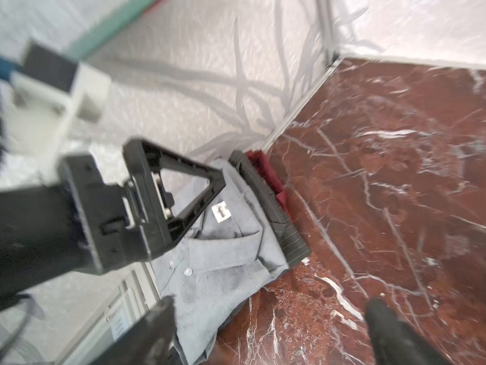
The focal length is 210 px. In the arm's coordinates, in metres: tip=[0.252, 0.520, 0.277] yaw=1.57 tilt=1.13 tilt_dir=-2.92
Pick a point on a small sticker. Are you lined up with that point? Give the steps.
Small sticker: at (220, 210)
Where the gripper would land if lowered vertically: (345, 331)
Gap right in the image ≈ -0.148 m
Gap up in the image ≈ 0.155 m
Image right, in the arm's axes = (cos(yaw), sin(yaw)) = (cos(1.57), sin(1.57)) = (0.001, 1.000)
Image up, in the arm's axes = (-sin(yaw), cos(yaw)) = (-1.000, 0.001)
Move = gap right · image right + gap up · image up = -0.148 · (0.001, 1.000) + 0.155 · (-1.000, 0.001) = (-0.155, -0.148) m
New position = tip + move = (0.252, 0.520) + (-0.155, -0.148) = (0.097, 0.372) m
Distance to move = √((-0.155)² + (-0.148)²) = 0.214 m
Lined up (within 0.02 m)? 0.214 ≥ 0.02, so no
